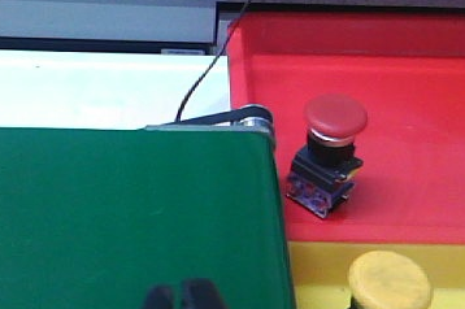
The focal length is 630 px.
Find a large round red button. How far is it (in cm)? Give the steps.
Pixel: (335, 116)
Edge pixels: (305, 116), (366, 116)
Size in the image = 366 − 305 = 61 px
Physical size ≈ 3.6 cm
Depth = focal length × physical size ÷ size in the image = 630 × 3.6 ÷ 61 = 37.2 cm
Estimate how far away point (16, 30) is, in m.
0.568
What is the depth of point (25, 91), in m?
0.528
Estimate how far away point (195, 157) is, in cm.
36.8
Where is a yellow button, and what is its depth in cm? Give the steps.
Pixel: (390, 284)
Edge pixels: (350, 285), (430, 285)
Size in the image = 430 − 350 = 80 px
Physical size ≈ 3.6 cm
Depth = focal length × physical size ÷ size in the image = 630 × 3.6 ÷ 80 = 28.4 cm
